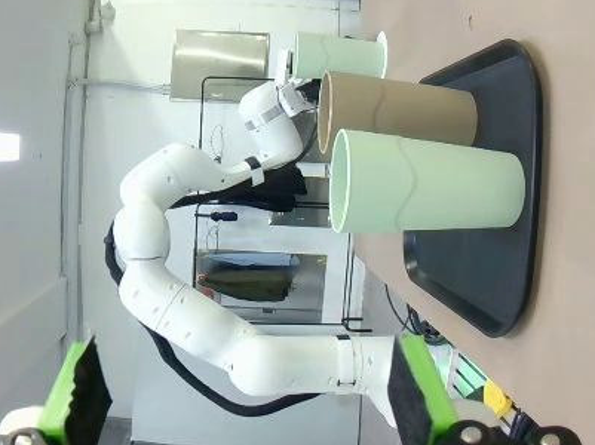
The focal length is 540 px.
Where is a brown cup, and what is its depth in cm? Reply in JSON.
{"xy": [356, 103], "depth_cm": 50.2}
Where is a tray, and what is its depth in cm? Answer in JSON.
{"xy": [475, 270], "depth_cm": 49.9}
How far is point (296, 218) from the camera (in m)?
4.236
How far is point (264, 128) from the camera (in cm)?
116.7
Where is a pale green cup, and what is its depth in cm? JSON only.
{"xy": [392, 184], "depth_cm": 40.1}
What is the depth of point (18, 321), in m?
3.372
